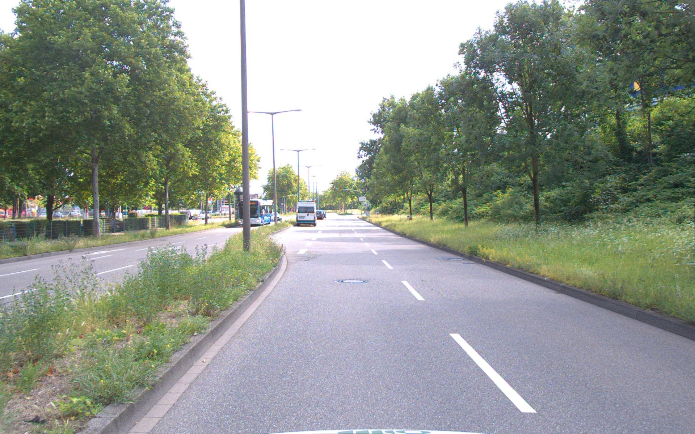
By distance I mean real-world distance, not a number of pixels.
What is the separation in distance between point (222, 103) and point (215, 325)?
46.0 metres

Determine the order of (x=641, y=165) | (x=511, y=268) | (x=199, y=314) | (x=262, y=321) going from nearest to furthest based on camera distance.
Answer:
(x=199, y=314) → (x=262, y=321) → (x=511, y=268) → (x=641, y=165)

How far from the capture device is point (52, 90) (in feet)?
110

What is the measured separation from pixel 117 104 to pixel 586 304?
92.2 ft

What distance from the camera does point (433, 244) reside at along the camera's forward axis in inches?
1108

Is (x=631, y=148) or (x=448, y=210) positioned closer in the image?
(x=631, y=148)

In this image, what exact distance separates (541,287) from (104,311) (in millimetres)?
9337

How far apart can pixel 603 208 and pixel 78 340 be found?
26937mm

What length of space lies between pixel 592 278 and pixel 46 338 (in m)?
9.42

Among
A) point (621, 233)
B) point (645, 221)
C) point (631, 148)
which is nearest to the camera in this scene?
point (621, 233)

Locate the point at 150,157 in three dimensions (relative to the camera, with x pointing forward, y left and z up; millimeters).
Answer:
(42398, 14700, 3843)

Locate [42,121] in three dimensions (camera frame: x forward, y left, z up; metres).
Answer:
(30.89, 16.43, 4.65)

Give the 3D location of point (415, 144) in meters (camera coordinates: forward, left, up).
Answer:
(39.90, -4.26, 4.48)

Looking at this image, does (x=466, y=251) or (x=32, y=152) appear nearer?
(x=466, y=251)

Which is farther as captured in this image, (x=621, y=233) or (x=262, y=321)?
(x=621, y=233)

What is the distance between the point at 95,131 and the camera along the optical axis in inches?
1290

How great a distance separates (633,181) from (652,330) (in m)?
23.0

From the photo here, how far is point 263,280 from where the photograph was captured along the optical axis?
38.9ft

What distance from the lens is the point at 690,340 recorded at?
24.4ft

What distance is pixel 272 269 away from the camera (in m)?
14.1

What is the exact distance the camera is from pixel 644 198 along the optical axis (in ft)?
82.9

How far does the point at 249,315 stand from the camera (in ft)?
29.5

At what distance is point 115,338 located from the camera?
6.02 m
